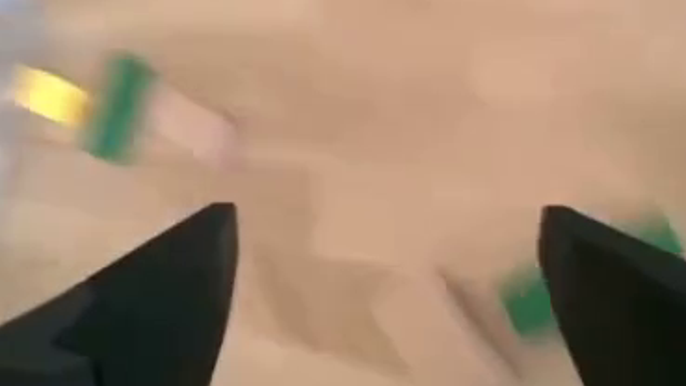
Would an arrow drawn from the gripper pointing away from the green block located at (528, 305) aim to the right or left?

Left

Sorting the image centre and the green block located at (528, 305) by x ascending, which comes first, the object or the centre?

The centre

